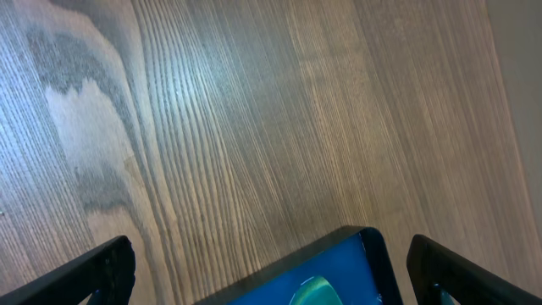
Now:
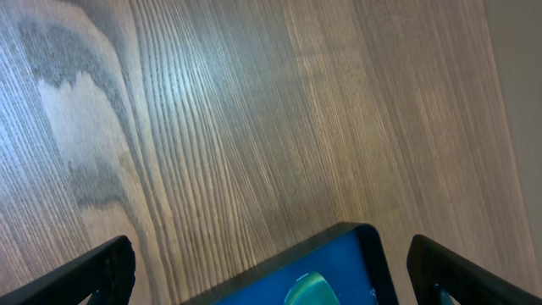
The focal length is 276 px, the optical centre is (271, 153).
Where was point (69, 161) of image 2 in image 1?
[76, 166]
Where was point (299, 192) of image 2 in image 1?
[303, 196]
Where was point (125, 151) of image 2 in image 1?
[130, 156]
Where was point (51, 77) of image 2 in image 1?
[58, 84]
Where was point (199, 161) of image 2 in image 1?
[203, 165]
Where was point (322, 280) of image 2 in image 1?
[326, 284]
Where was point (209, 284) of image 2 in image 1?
[214, 288]
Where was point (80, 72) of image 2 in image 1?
[86, 79]
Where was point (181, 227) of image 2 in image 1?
[186, 231]
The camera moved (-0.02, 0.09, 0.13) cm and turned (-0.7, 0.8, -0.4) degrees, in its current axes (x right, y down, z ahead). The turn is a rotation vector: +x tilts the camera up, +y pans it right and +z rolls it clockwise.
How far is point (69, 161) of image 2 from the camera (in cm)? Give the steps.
In image 1: (76, 166)
Lens distortion: small
Corrected for the turn = (76, 166) rotated by (0.7, -0.8, 0.4) degrees = (70, 161)
Shift in x = 70 − 69 = 1 px, too small to triangulate
Estimated depth ≈ 25.9 cm
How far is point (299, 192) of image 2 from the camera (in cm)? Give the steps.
In image 1: (303, 196)
Lens distortion: small
Corrected for the turn = (303, 196) rotated by (0.7, -0.8, 0.4) degrees = (299, 193)
Shift in y = 193 − 192 = 1 px, too small to triangulate
Estimated depth ≈ 33.9 cm
